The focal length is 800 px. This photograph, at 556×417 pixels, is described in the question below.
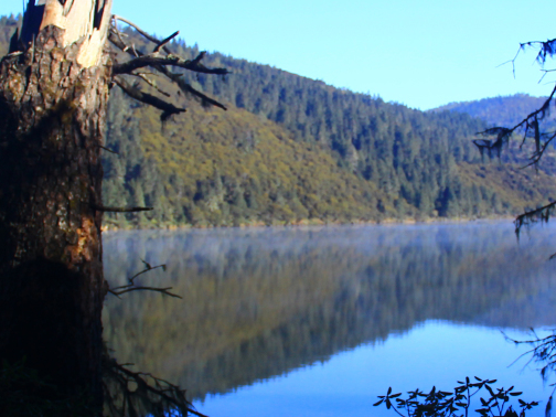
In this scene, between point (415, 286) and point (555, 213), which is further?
point (415, 286)

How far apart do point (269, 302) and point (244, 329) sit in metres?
4.79

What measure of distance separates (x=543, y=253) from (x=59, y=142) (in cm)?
4563

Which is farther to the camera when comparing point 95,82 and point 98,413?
point 95,82

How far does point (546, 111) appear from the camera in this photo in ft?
20.5

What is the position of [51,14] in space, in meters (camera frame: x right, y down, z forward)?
(-1.33, -1.14, 4.75)

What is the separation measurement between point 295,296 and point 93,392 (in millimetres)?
22650

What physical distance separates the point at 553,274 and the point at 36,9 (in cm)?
3309

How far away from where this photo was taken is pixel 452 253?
161 feet

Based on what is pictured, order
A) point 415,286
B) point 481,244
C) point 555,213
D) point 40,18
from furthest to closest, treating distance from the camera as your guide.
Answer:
1. point 481,244
2. point 415,286
3. point 555,213
4. point 40,18

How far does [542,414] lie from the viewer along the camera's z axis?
40.1 ft

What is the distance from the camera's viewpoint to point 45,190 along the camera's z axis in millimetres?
4561

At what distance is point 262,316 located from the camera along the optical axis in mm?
22556

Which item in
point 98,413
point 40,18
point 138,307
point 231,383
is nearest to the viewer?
point 98,413

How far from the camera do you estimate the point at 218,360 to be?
56.2 feet

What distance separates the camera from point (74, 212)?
462 cm

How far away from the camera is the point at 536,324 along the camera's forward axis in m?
21.1

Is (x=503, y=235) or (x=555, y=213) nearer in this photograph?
(x=555, y=213)

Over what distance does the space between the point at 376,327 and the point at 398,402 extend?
17.1 meters

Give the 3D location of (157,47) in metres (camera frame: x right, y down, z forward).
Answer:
(-0.80, -1.07, 5.31)

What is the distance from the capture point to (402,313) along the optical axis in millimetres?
23683

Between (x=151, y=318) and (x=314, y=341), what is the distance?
472 centimetres

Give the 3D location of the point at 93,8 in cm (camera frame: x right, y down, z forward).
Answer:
(-115, -125, 501)
